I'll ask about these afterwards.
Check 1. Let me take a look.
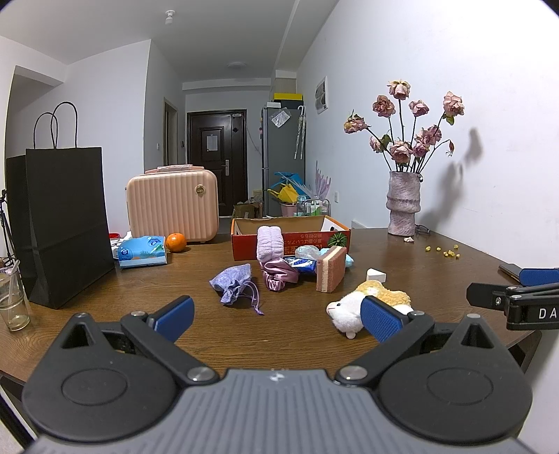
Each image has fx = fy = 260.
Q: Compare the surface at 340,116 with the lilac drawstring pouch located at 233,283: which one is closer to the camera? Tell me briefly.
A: The lilac drawstring pouch located at 233,283 is closest.
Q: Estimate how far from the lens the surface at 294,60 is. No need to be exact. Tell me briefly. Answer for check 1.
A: Depth: 3.1 m.
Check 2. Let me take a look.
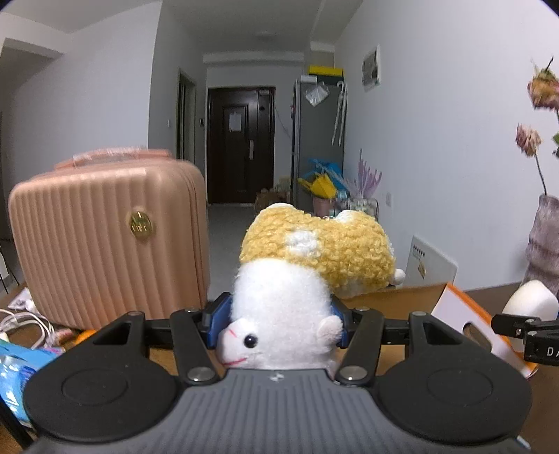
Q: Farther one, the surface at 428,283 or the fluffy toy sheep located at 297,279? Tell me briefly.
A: My answer is the surface at 428,283.
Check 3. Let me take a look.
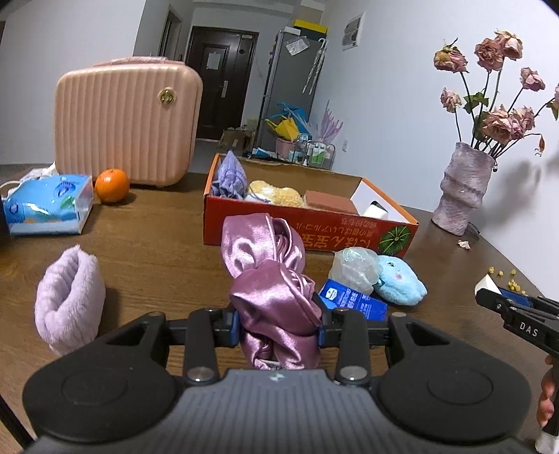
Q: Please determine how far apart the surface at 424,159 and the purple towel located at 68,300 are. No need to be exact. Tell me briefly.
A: 1.2 m
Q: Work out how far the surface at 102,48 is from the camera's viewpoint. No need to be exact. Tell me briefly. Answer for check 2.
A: Maybe 1.8 m.
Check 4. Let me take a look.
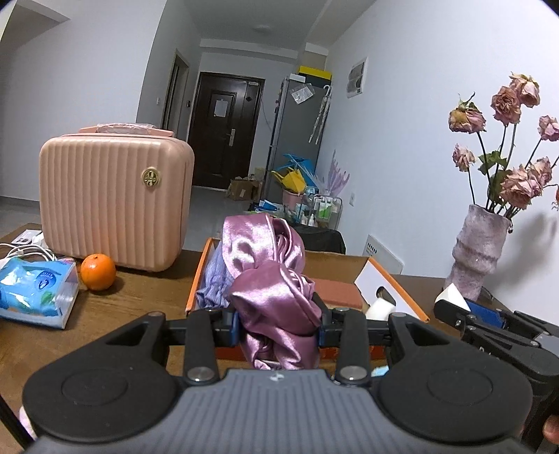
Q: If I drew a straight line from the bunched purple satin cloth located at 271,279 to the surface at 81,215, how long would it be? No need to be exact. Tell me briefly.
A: I'd say 0.4 m.
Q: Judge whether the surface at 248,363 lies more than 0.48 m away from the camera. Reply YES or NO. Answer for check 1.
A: NO
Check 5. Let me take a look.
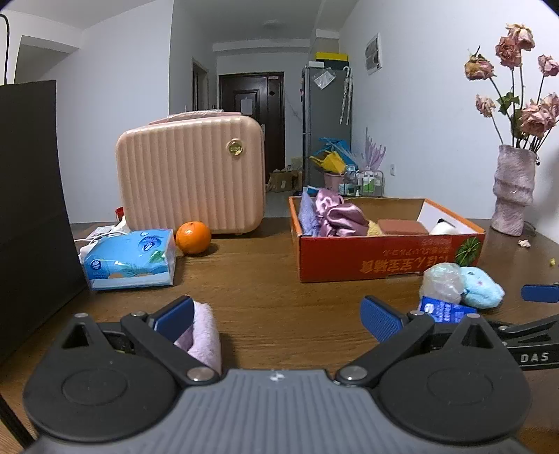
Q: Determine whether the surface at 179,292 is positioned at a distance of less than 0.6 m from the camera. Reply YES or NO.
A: YES
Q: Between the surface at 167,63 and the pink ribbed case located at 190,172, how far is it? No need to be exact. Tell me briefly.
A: About 2.5 m apart.
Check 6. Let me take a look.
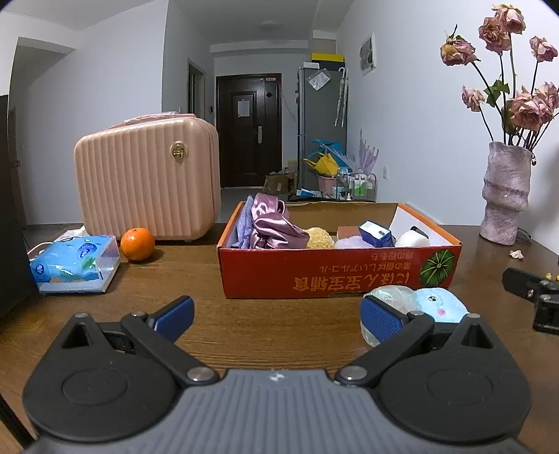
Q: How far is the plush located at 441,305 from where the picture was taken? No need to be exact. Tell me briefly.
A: 0.2 m from the camera.
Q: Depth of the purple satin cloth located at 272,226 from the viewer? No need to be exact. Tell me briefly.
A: 0.3 m or so.
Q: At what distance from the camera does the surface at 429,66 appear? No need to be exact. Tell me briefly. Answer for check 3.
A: It's about 0.9 m away.
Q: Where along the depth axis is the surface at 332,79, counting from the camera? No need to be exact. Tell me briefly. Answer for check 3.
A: Looks like 2.2 m.
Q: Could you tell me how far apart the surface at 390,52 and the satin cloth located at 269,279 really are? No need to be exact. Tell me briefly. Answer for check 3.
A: Straight line: 1.7 m.
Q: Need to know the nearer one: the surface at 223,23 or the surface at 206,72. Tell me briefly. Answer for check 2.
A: The surface at 223,23 is the nearer one.
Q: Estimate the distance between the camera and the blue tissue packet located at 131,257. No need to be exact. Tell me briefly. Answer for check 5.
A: Close to 0.3 m.
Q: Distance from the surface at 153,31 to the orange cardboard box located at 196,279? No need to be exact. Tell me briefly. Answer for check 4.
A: Around 2.8 m, point to point.
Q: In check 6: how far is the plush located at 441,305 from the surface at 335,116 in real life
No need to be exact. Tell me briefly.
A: Around 2.9 m, point to point.
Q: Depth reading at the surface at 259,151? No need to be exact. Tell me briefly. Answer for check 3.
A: Estimated at 2.9 m.
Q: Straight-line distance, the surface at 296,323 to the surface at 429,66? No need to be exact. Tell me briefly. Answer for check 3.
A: It comes to 1.4 m.
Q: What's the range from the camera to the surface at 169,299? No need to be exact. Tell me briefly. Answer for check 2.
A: Approximately 0.3 m.
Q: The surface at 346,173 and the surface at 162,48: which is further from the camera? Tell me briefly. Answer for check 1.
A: I think the surface at 162,48.
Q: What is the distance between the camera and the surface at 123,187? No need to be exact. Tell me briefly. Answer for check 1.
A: It's 2.7 m away.
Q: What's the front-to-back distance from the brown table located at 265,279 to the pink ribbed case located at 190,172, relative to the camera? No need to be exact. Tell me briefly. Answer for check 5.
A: Roughly 0.1 m.
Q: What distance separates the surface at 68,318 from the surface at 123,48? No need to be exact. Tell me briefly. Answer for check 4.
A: 2.8 m
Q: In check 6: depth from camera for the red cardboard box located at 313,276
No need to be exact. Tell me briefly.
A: Roughly 0.3 m.
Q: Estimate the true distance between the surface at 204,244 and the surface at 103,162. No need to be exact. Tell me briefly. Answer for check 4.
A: Around 2.2 m, point to point.
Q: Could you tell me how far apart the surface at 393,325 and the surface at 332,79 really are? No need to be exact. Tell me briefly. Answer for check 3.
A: Best guess: 2.6 m.
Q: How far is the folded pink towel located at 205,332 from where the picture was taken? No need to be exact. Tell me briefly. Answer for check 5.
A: Looks like 0.2 m.
